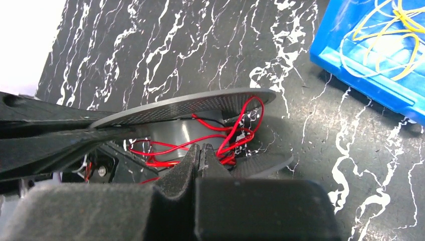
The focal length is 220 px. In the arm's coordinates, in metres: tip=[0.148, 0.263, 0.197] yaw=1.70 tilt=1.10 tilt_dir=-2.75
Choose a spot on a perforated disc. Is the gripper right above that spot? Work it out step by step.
Perforated disc: at (190, 108)
Going straight down, the gripper lands at: (262, 153)
Offset right in the picture ≈ -0.018 m
Offset up in the picture ≈ 0.033 m
Picture right, in the arm's axes = (cos(yaw), sin(yaw)) = (cos(1.70), sin(1.70)) = (-0.129, 0.992)
Picture up, in the arm's axes = (-sin(yaw), cos(yaw)) = (-0.992, -0.129)
Move = offset right × picture right + offset up × picture up = -0.018 × (-0.129, 0.992) + 0.033 × (-0.992, -0.129) = (-0.030, -0.022) m
New position = tip + move = (0.148, 0.263) + (-0.030, -0.022) = (0.118, 0.241) m
Length of the move = √((-0.030)² + (-0.022)²) = 0.037 m
Lined up (within 0.02 m)? 0.037 ≥ 0.02, so no
